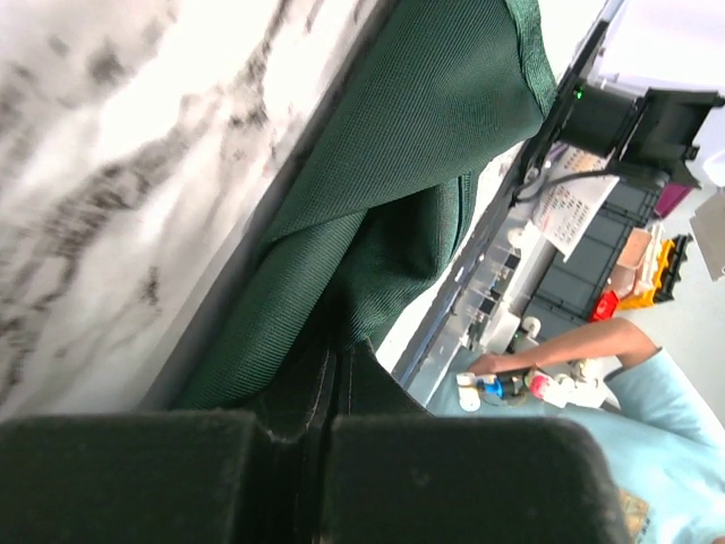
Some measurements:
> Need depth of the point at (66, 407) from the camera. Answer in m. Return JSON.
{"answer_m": 0.071}
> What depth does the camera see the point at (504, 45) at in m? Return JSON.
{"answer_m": 0.110}
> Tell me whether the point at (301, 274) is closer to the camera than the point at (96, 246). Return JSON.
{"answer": false}
